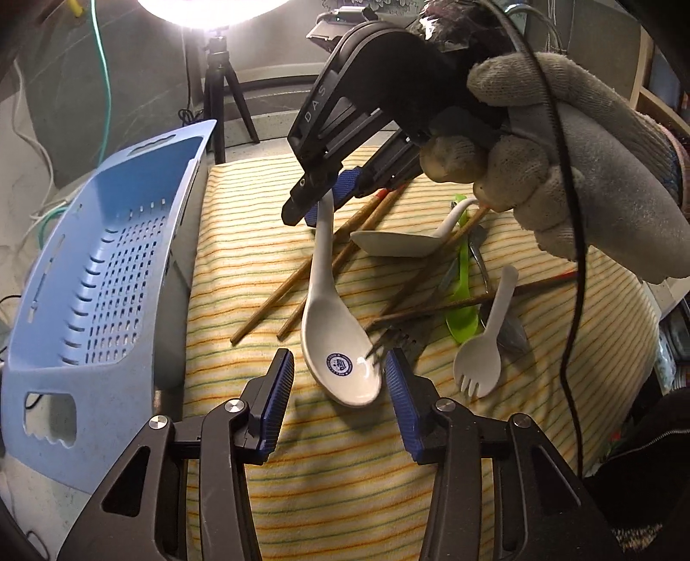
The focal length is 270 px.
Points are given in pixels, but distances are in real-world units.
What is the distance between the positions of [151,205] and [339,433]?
336 mm

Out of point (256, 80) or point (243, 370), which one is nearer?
point (243, 370)

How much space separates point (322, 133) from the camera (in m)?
0.117

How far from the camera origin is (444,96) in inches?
3.52

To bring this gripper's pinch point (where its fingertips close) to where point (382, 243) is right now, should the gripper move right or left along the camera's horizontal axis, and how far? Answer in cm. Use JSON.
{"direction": "right", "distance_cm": 2.6}

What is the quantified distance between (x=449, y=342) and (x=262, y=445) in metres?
0.125

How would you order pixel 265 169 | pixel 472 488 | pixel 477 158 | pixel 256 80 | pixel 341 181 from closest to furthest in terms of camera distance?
pixel 472 488
pixel 477 158
pixel 341 181
pixel 265 169
pixel 256 80

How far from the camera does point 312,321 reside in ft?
0.449

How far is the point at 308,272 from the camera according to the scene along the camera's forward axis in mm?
180

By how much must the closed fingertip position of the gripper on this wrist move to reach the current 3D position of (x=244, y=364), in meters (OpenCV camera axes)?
(-0.052, 0.008, 0.002)

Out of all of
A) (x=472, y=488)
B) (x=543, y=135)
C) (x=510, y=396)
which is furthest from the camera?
(x=510, y=396)

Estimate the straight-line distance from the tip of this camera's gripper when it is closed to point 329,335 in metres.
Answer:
0.013

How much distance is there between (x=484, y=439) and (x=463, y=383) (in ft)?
0.233

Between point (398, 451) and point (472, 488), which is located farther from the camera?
point (398, 451)

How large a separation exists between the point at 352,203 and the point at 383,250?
0.274 feet

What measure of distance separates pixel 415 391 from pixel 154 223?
12.46 inches

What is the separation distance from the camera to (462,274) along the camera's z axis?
0.587ft

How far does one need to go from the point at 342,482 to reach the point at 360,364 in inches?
2.50

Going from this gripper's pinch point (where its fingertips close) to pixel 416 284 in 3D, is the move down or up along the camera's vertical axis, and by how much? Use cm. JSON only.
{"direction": "up", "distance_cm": 3.6}

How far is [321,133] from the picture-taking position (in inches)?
4.59

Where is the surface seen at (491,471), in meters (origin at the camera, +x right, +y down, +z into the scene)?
(0.082, 0.101, 0.100)

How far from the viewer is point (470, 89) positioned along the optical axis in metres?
0.072

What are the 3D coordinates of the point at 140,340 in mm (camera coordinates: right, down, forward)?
(-88, 24, 91)

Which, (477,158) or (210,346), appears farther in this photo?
(210,346)

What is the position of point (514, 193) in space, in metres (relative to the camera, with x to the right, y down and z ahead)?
(0.076, -0.040, 0.092)

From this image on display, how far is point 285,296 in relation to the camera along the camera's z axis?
167 millimetres

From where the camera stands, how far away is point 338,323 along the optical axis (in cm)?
14.5
